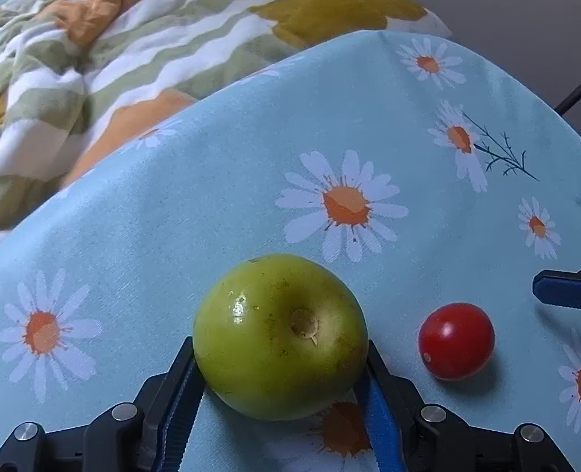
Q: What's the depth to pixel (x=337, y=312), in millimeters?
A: 93 mm.
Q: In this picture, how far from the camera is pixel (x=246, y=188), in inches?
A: 6.2 in.
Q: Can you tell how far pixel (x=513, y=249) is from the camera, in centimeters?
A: 16.5 cm.
